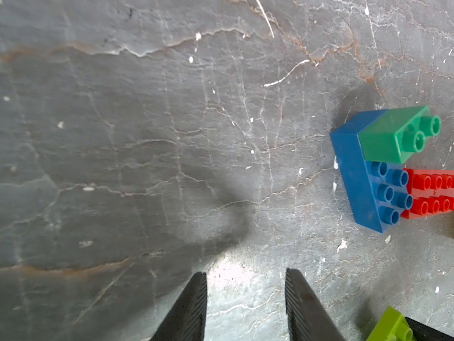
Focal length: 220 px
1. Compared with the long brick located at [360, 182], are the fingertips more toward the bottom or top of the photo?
The fingertips are nearer the bottom of the photo than the long brick located at [360, 182].
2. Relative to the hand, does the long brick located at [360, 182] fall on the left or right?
Right, no doubt.
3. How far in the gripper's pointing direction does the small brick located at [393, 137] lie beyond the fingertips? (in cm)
About 3.5 cm, forward only.
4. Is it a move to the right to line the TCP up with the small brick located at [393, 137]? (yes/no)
yes
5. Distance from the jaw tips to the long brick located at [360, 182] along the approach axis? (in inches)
Estimated 2.0 in.
